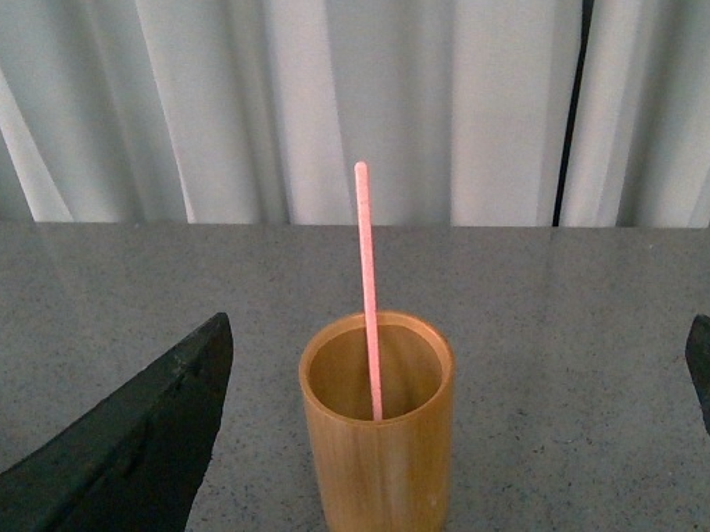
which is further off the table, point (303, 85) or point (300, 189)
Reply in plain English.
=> Of point (303, 85) and point (300, 189), point (303, 85) is higher.
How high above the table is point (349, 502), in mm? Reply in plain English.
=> Measured up from the table, point (349, 502) is at 63 millimetres.
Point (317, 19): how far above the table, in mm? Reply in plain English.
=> Point (317, 19) is 236 millimetres above the table.
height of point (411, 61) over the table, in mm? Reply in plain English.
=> Relative to the table, the height of point (411, 61) is 185 millimetres.
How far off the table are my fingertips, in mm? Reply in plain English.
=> The fingertips are 273 millimetres off the table.
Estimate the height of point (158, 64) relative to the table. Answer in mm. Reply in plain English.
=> Point (158, 64) is 193 millimetres above the table.
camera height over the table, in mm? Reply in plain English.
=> The lens's height over the table is 342 millimetres.
